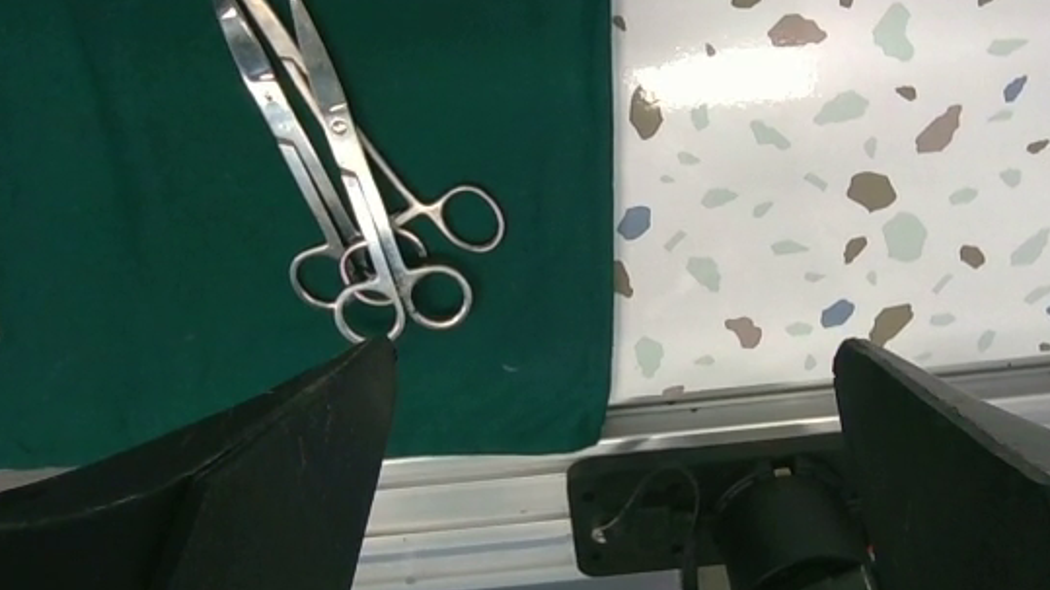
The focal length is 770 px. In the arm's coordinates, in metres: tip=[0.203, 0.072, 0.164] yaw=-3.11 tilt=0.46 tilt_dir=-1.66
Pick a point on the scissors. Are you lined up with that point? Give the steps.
Scissors: at (265, 18)
Where the gripper would land: (594, 146)
Offset right in the image ≈ -0.112 m
Offset up in the image ≈ 0.049 m
Image right, in the arm's axes = (cos(yaw), sin(yaw)) = (cos(-3.11), sin(-3.11)) = (-1.000, -0.032)
Image up, in the arm's axes = (-sin(yaw), cos(yaw)) = (0.032, -1.000)
Move = offset right × image right + offset up × image up = -0.112 × (-1.000, -0.032) + 0.049 × (0.032, -1.000) = (0.114, -0.045) m
Target = tip + move = (0.203, 0.072) + (0.114, -0.045) = (0.317, 0.027) m
Distance to move = √(0.114² + (-0.045)²) = 0.123 m
Lined up (within 0.02 m)? 0.123 ≥ 0.02, so no
